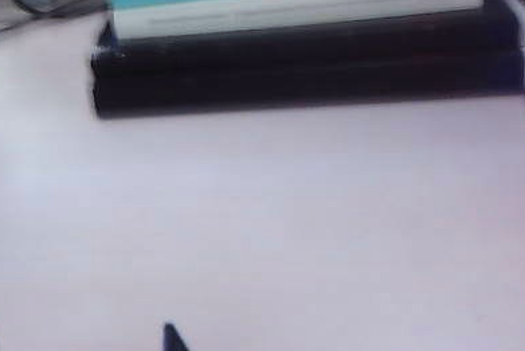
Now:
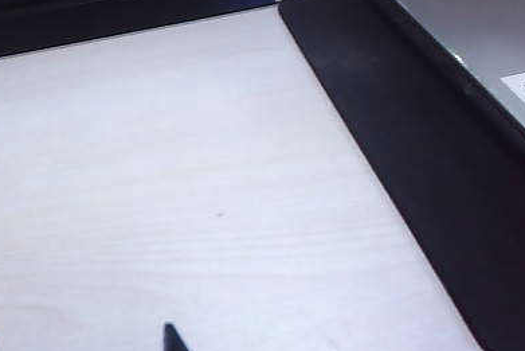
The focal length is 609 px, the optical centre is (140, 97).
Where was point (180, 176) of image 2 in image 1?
[425, 264]
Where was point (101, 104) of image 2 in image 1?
[331, 173]
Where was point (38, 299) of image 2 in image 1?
out of view
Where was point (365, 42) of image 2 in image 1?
out of view
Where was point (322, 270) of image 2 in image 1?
out of view
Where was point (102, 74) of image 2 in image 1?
[330, 143]
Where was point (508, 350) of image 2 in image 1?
out of view
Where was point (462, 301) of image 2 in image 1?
out of view
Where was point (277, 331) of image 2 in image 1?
out of view
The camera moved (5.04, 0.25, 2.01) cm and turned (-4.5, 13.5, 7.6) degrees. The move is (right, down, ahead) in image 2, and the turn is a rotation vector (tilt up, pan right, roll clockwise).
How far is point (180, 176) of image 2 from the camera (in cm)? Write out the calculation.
Same point in image 1: (425, 264)
Lens distortion: small
Without the rotation = (425, 264) rotated by (4.5, -13.5, -7.6) degrees = (276, 176)
Parallax in x = 276 − 180 = 96 px
Pixels from centre = 276 − 140 = 136 px
Depth = (focal length × move right − pixels from centre × move ahead) / parallax = (609 × 5.04 − 136 × 2.01) / 96 = (3069.36 − 273.36) / 96 = 2796 / 96 = 29.1 cm
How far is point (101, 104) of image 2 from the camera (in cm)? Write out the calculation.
Same point in image 1: (331, 173)
Lens distortion: small
Without the rotation = (331, 173) rotated by (4.5, -13.5, -7.6) degrees = (186, 107)
Parallax in x = 186 − 101 = 85 px
Pixels from centre = 186 − 140 = 46 px
Depth = (focal length × move right − pixels from centre × move ahead) / parallax = (609 × 5.04 − 46 × 2.01) / 85 = (3069.36 − 92.46) / 85 = 2976.9 / 85 = 35.0 cm
